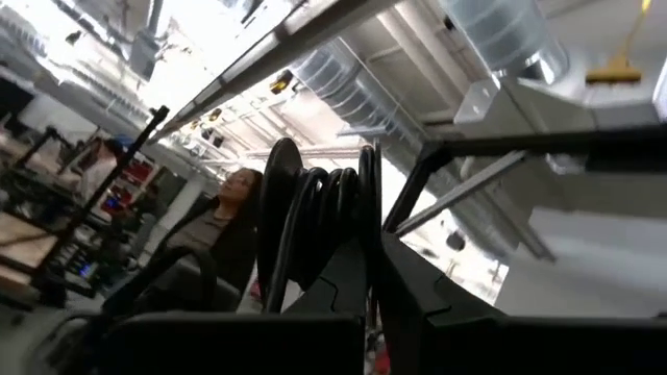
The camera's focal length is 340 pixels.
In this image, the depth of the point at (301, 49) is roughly 6.1 feet.
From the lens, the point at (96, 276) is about 8.3 feet away.
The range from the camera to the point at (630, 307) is 7.9 feet.
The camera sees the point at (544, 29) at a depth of 4.9 feet.
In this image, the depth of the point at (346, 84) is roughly 9.3 feet.
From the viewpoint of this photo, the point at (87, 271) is 8.2 feet away.
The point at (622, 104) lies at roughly 4.6 feet from the camera.
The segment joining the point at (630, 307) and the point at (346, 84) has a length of 8.9 feet.
